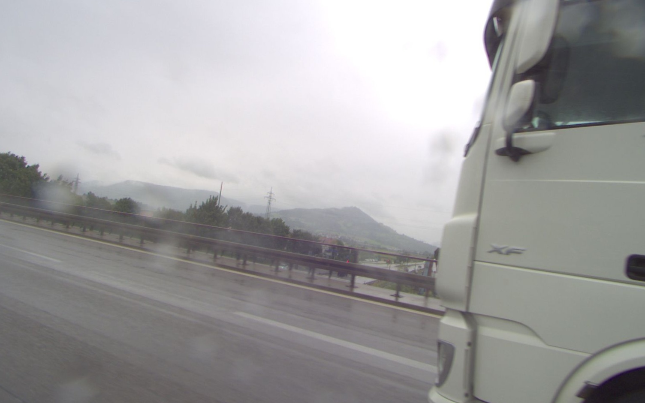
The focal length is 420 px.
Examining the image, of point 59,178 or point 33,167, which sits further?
point 33,167

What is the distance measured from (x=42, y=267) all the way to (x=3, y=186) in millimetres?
52603

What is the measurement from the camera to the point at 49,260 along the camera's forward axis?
1011 centimetres

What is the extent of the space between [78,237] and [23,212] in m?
6.68

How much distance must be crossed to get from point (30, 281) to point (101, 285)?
1.11 m

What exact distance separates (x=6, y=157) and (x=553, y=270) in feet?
240

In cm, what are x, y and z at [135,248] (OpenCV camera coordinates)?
(-678, 167, 1522)

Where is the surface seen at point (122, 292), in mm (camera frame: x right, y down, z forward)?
(-3578, 1576, 7464)

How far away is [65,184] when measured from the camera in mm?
52733

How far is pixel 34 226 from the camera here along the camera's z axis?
62.2 feet

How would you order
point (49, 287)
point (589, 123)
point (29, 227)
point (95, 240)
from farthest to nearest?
1. point (29, 227)
2. point (95, 240)
3. point (49, 287)
4. point (589, 123)

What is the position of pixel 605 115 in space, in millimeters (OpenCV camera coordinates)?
(1471, -422, 2237)

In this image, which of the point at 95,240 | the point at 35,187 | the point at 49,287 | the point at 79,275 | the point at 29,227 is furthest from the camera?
the point at 35,187

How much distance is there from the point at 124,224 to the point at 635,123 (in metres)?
17.4

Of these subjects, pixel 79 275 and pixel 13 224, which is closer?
pixel 79 275

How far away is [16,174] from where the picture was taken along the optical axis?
5085cm

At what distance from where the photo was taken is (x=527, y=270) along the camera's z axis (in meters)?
2.25

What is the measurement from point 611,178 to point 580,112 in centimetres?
36

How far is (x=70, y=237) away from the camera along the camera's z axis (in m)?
16.6

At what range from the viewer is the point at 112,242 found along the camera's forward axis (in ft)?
52.4

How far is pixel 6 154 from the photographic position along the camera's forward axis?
59496 millimetres

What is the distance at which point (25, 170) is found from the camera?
51014mm

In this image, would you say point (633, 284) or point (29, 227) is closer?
point (633, 284)
